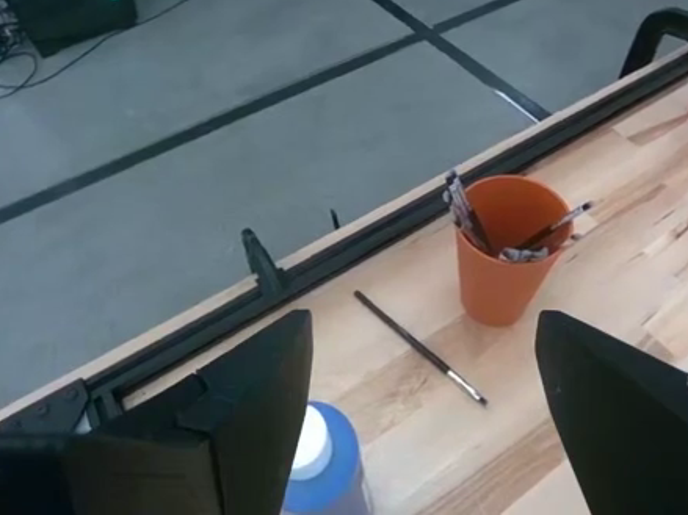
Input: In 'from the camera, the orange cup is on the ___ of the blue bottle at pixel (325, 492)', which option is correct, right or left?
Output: right
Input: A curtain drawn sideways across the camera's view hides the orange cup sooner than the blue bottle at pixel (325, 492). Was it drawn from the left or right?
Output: right
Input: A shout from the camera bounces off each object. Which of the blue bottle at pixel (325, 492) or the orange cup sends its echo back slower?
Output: the orange cup
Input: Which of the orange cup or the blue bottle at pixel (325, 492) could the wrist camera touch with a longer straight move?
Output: the orange cup
